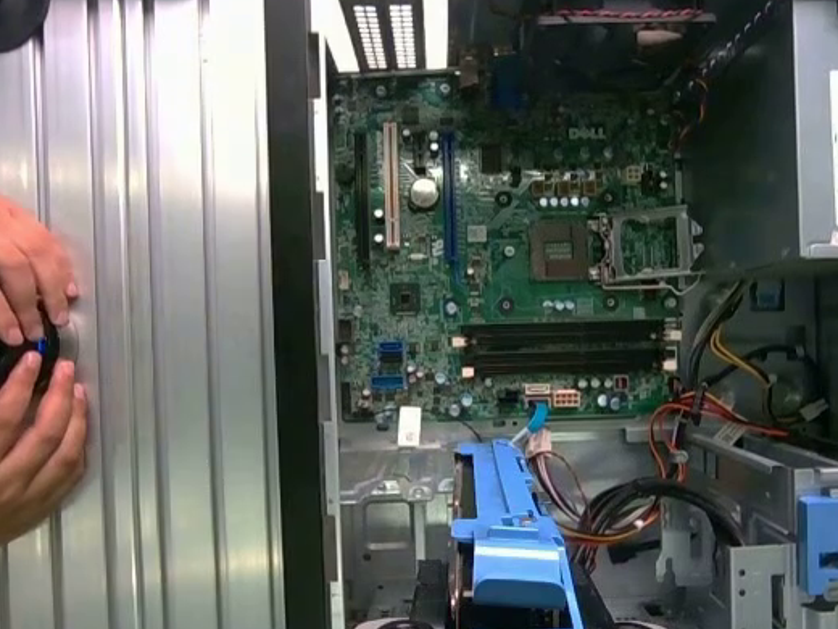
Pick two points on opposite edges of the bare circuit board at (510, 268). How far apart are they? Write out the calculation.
True span ≈ 21.4 cm
Opposite edges: (507, 111), (514, 414)
Span in pixels = sqrt((514 - 507)^2 + (414 - 111)^2) = 303 px
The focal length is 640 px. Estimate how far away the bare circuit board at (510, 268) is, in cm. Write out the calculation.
Depth = focal length * true span / span in pixels = 640 * 21.4 / 303 = 45.2 cm
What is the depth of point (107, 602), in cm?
46.4
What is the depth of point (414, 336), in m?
0.449
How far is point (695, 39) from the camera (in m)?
0.333
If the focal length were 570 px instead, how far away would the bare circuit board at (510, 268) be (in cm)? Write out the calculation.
Depth = focal length * true span / span in pixels = 570 * 21.4 / 303 = 40.3 cm
